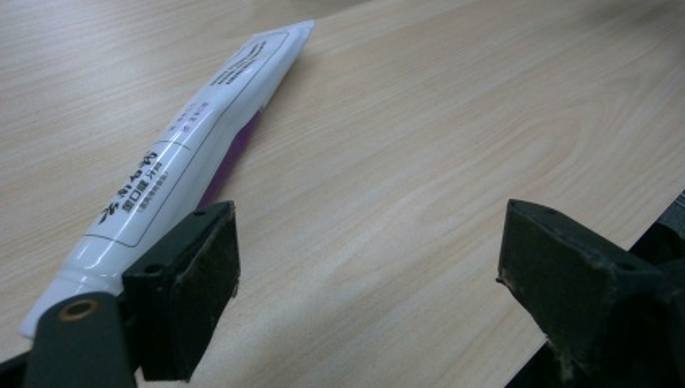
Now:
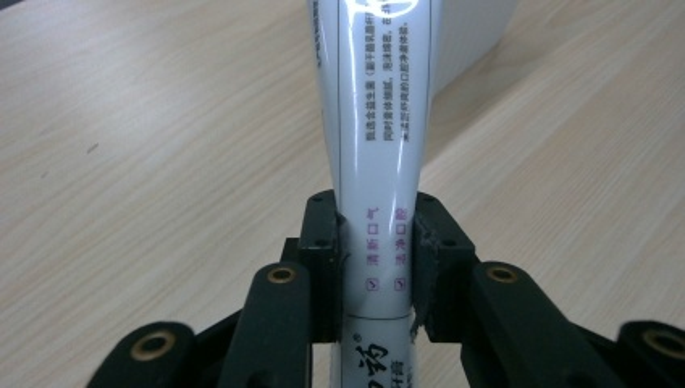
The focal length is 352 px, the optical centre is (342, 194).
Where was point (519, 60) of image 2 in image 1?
out of view
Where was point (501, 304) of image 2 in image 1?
on the gripper
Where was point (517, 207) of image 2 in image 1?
[385, 56]
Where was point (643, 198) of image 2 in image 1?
[498, 64]
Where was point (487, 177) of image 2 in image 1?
[365, 35]
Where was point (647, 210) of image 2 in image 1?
[498, 72]
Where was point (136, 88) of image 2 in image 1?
out of view
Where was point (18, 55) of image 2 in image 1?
out of view
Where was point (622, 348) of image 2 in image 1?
on the gripper
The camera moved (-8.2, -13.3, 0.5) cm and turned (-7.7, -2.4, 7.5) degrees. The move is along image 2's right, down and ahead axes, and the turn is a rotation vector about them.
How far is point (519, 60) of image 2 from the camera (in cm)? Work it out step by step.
Match in image 1: out of view, so can't triangulate
Estimated depth ≈ 26.6 cm
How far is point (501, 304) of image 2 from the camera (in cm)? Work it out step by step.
Match in image 1: it moves with the camera, so can't triangulate
Estimated depth ≈ 6.1 cm
